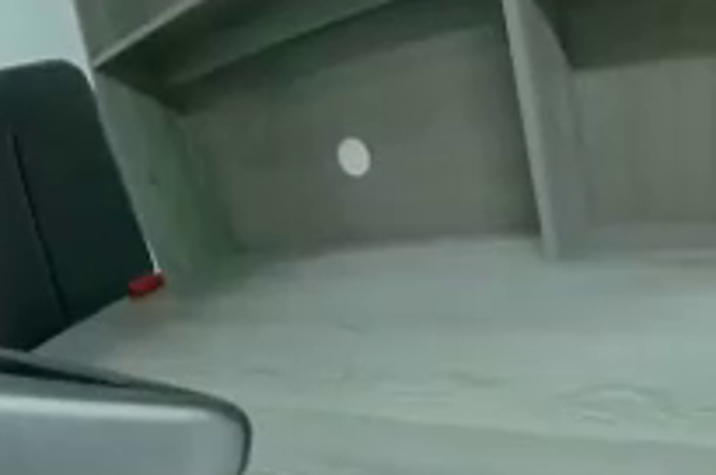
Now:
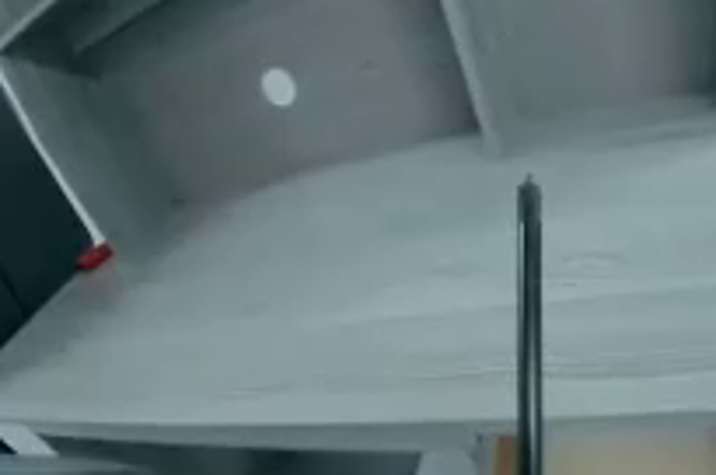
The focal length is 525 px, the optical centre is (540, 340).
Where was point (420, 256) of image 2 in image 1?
[449, 356]
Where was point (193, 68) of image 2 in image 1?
[276, 123]
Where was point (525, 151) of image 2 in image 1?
[588, 259]
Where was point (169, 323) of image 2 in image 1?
[184, 371]
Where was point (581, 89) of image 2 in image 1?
[657, 202]
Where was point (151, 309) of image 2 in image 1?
[175, 352]
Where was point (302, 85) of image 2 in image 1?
[376, 158]
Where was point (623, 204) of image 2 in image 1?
[683, 334]
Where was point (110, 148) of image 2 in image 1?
[184, 184]
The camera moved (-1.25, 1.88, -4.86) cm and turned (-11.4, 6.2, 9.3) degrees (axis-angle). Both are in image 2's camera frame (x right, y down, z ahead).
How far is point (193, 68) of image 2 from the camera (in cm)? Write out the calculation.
In image 1: (276, 123)
Lens distortion: too large to triangulate
Estimated depth ≈ 58.4 cm
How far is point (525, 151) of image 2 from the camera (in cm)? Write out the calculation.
In image 1: (588, 259)
Lens distortion: small
Corrected for the turn = (588, 259) rotated by (11.4, -6.2, -9.3) degrees = (509, 145)
Parallax in x = 509 - 525 = -16 px
Pixels from centre = 509 - 540 = -31 px
Depth = (focal length * move right - pixels from centre * move ahead) / parallax = (525 * (-1.25) - (-31) * (-4.86)) / (-16) = (-656.25 - 150.66) / (-16) = -806.91 / (-16) = 50.4 cm
